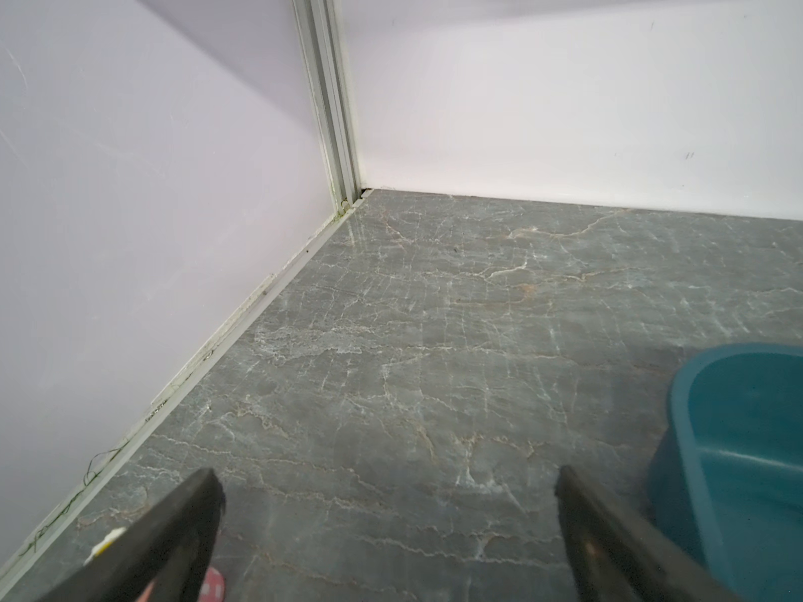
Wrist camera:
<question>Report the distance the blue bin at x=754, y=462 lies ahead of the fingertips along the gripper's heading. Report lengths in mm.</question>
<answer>51 mm forward.</answer>
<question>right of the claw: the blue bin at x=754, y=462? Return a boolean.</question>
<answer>True</answer>
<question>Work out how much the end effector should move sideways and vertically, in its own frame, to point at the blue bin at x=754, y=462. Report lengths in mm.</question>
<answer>186 mm right; 56 mm down.</answer>
